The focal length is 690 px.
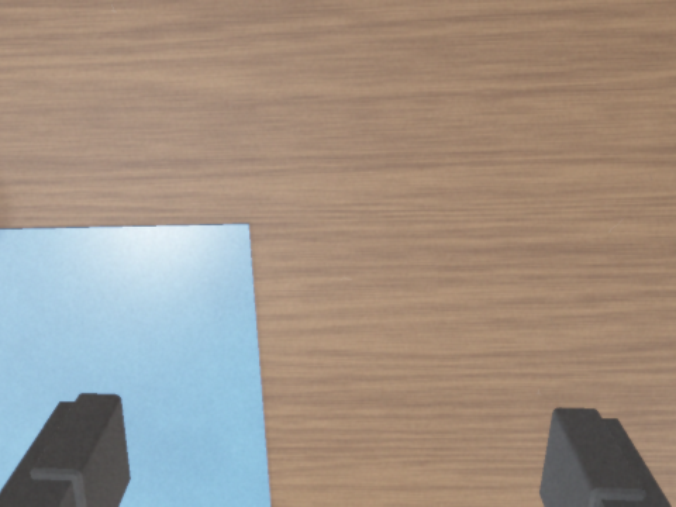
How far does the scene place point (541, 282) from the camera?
0.27 metres

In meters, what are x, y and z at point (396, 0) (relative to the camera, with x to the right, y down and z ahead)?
(0.020, -0.085, 0.233)

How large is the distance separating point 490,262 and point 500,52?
78mm

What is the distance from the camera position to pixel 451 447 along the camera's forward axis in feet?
0.99

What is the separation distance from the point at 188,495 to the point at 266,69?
19.3 centimetres

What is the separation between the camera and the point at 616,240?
26.5 centimetres

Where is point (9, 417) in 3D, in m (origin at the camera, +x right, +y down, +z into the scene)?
(-0.144, 0.072, 0.298)

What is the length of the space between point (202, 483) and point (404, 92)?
0.634ft

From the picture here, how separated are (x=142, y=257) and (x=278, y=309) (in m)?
0.06

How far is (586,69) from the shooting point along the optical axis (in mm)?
241

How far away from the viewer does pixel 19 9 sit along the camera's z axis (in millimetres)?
235

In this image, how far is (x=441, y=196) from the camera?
0.26 meters

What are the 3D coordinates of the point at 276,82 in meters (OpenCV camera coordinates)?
(-0.022, -0.061, 0.243)

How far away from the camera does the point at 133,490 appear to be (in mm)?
312

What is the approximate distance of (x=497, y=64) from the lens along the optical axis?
0.789 feet

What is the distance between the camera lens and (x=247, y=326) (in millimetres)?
279
